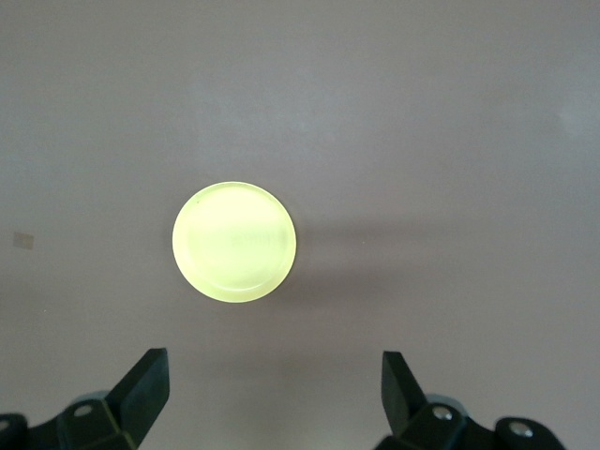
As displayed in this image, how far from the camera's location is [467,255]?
569 millimetres

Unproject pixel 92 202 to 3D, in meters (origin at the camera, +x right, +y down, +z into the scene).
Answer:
(-0.321, -0.037, 0.550)

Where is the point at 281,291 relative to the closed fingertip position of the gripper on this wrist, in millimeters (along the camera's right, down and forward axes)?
(-22, 42, 411)

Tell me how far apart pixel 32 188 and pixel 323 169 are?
44.4 centimetres

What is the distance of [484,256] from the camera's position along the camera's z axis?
0.570 meters

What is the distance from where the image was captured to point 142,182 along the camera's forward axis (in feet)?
1.794

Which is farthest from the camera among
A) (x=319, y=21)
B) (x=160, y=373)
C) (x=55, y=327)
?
(x=55, y=327)

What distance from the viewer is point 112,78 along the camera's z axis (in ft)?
1.720

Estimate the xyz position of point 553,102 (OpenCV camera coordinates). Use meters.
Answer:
(0.375, -0.185, 0.537)

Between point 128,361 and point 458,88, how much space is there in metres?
0.670

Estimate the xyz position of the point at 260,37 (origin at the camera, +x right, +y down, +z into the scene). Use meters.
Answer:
(-0.061, -0.272, 0.519)

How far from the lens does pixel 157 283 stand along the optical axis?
57.0 cm

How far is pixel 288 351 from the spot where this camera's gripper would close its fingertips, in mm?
449

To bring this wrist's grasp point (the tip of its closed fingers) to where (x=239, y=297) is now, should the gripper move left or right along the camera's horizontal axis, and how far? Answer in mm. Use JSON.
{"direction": "left", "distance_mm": 87}

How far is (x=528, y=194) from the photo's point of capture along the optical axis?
55.7 cm

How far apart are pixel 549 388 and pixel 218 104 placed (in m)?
0.705

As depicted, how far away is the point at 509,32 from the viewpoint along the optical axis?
0.522 meters

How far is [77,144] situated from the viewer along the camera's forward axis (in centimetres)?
53.7

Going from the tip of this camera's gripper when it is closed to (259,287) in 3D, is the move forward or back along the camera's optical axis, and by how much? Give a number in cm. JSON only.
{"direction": "forward", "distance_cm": 40.0}

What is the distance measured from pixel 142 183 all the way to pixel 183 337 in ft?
0.826

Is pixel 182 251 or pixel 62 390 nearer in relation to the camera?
pixel 182 251

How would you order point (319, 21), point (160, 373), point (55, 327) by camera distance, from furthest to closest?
point (55, 327), point (319, 21), point (160, 373)

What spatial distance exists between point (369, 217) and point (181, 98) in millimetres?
331

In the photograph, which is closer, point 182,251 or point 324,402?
point 182,251

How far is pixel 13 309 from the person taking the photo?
57.3 centimetres

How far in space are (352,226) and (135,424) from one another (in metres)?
0.464
